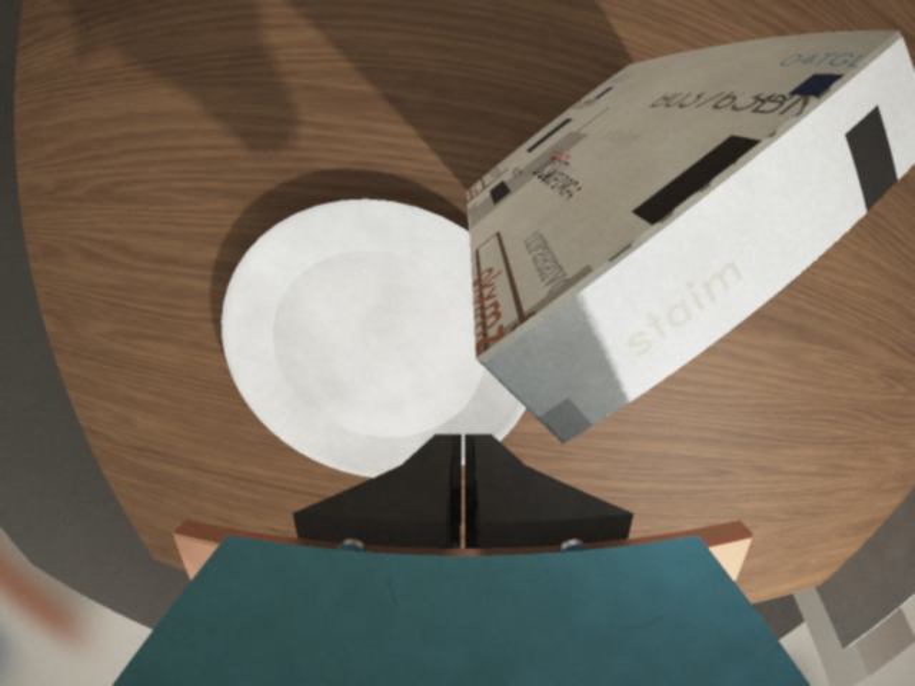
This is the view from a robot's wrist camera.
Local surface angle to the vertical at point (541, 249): 0°
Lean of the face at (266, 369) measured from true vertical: 68°
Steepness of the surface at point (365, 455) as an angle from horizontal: 23°
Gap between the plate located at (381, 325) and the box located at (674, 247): 0.8 cm
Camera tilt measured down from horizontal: 60°
